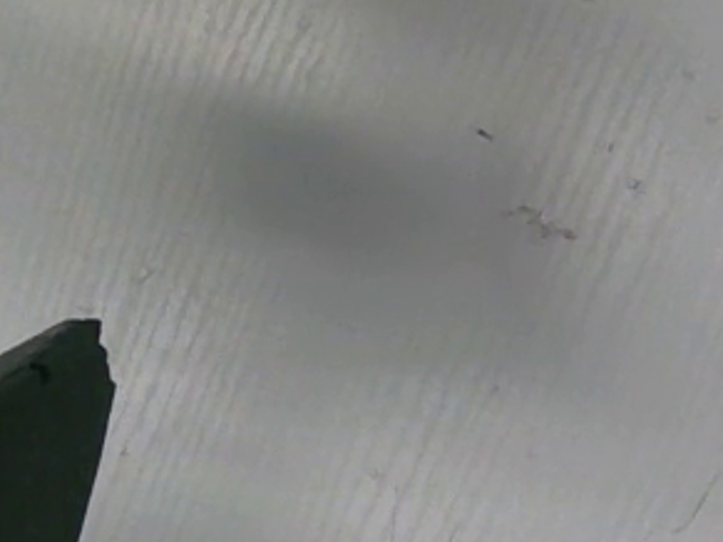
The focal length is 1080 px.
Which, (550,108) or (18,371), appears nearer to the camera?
(18,371)

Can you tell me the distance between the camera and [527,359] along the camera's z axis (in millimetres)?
252

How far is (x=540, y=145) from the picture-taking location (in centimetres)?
24.0

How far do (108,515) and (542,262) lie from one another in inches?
4.68

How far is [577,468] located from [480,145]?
82mm

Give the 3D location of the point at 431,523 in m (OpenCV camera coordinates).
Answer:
(0.017, 0.060, 0.261)

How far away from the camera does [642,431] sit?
255 mm

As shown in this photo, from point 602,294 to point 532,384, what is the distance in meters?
0.027

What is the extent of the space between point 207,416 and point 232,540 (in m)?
0.032

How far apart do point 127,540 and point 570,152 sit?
13.9 centimetres

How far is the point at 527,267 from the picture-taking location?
0.809 feet

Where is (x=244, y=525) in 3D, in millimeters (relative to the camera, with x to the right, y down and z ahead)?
(-27, 60, 262)

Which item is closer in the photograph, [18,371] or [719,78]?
[18,371]

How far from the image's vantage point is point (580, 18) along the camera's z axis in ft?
0.768

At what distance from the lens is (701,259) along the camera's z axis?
0.806 feet

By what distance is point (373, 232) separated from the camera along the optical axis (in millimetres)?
245

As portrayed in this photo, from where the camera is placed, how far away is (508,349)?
25.1 cm

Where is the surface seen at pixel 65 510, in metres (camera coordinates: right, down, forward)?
(-0.036, 0.029, 0.136)

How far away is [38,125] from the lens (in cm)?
24.1

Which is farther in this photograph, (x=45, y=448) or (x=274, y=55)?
(x=274, y=55)

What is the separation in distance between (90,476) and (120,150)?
0.113m
